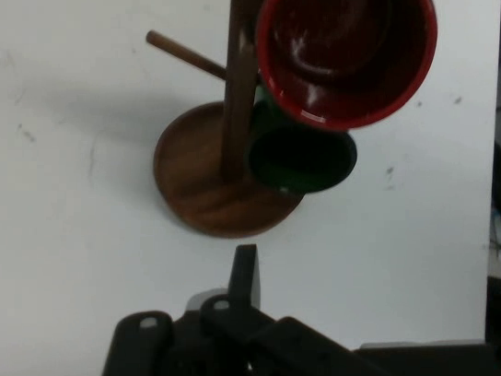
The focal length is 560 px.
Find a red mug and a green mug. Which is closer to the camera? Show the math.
Red mug: pixel (347, 36), depth ≈ 38.7 cm
Green mug: pixel (294, 158), depth ≈ 47.9 cm
Comparison: 38.7 < 47.9
Answer: red mug
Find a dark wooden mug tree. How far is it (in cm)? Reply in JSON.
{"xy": [206, 186], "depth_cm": 50.1}
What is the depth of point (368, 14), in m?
0.379
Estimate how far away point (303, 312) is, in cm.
47.4
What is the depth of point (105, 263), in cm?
46.5
